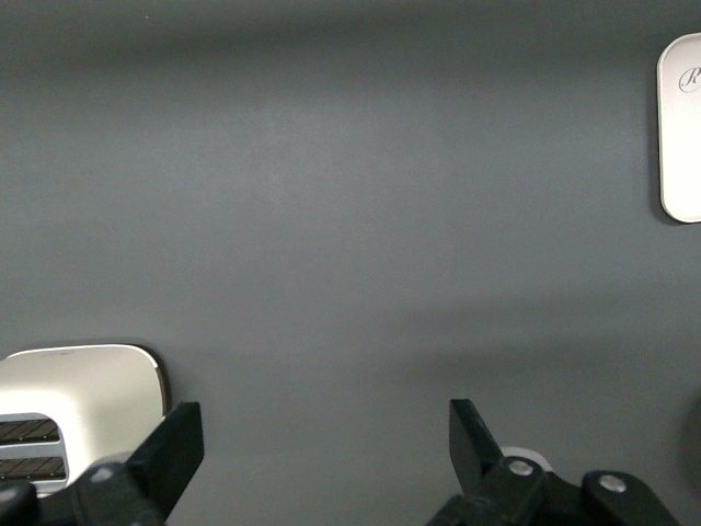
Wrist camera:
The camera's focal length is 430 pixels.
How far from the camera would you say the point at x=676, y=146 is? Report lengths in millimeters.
~512 mm

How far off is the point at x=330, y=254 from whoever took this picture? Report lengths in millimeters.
~551 mm

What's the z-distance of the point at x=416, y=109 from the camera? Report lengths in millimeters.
~525 mm

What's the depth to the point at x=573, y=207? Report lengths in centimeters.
~53.0 cm

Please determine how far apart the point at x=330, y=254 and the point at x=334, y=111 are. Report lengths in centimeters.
~18.0 cm

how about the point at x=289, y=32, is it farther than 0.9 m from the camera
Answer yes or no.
no

